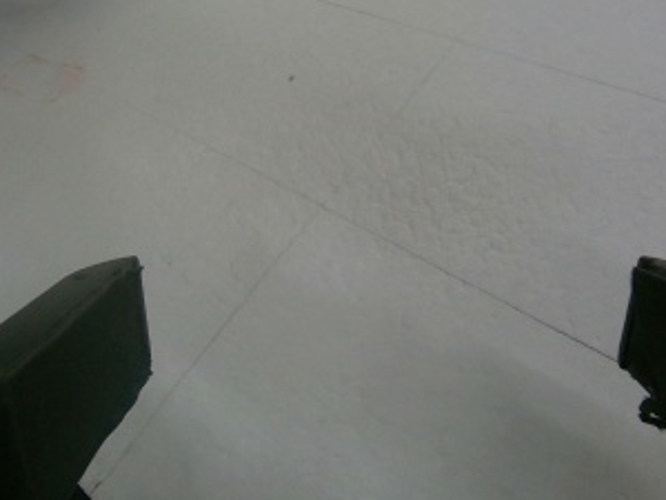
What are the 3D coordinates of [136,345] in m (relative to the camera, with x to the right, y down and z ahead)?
(-0.035, 0.017, 0.085)

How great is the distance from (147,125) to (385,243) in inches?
4.65

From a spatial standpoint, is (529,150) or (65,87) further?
(65,87)

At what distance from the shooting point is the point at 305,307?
0.495 ft

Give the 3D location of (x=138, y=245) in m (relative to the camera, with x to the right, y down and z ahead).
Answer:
(-0.070, -0.002, 0.174)

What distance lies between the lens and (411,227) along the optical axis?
157mm

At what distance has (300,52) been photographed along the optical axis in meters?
0.209

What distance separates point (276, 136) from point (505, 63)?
0.093m

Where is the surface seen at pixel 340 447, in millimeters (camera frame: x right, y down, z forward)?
(2, 53, 130)

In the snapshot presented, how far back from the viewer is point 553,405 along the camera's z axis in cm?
12.5

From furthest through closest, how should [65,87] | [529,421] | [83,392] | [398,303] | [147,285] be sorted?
[65,87] → [147,285] → [398,303] → [529,421] → [83,392]

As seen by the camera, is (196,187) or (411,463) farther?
(196,187)

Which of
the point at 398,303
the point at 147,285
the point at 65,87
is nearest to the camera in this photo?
the point at 398,303

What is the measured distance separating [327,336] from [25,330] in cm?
9.0

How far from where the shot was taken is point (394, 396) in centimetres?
13.3

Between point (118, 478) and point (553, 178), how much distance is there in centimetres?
16.0

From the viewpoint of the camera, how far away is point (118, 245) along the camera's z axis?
0.578ft

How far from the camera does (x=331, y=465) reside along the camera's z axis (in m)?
0.128

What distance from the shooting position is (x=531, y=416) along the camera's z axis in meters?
0.125

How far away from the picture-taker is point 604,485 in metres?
0.115

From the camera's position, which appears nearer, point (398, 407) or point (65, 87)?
point (398, 407)

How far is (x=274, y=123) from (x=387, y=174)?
0.053 m

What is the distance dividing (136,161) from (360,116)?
0.092 metres
